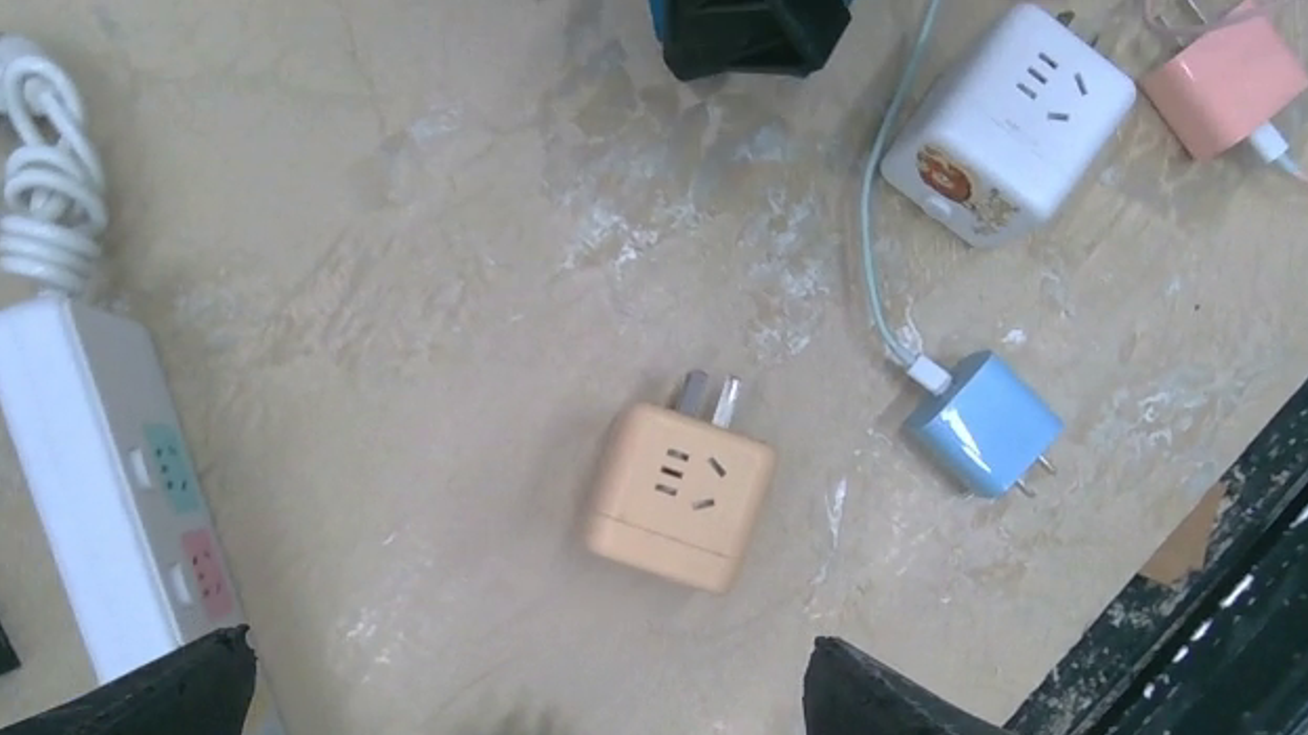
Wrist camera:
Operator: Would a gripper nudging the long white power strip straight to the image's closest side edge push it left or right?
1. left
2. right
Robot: 1
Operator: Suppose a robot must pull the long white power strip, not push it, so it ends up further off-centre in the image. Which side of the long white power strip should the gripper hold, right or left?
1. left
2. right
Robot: 1
